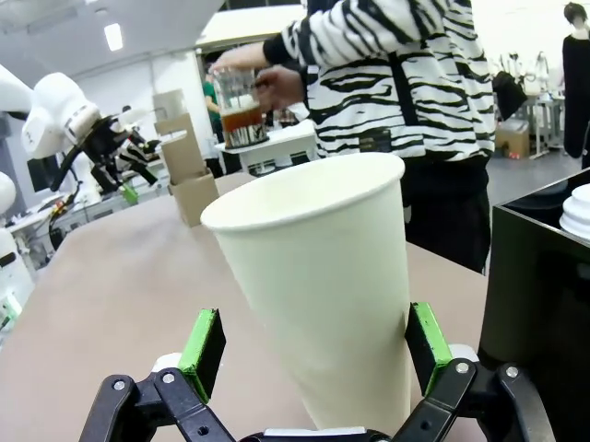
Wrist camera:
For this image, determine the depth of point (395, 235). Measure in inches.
around 4.4 inches

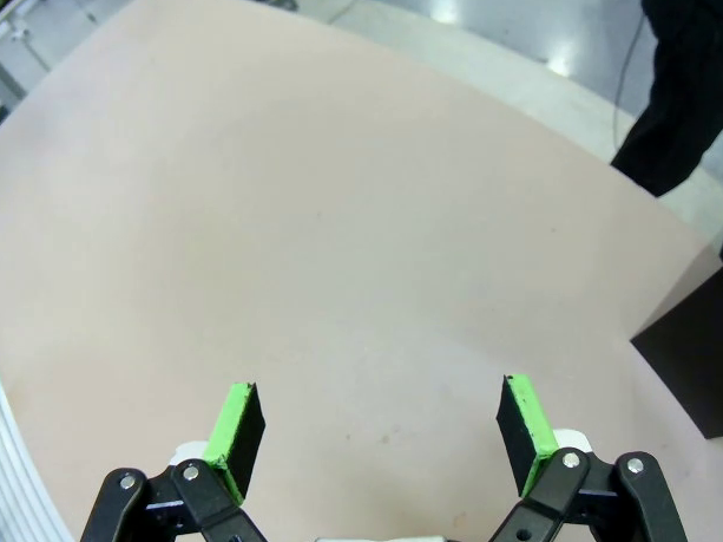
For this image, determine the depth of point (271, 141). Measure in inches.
around 16.5 inches

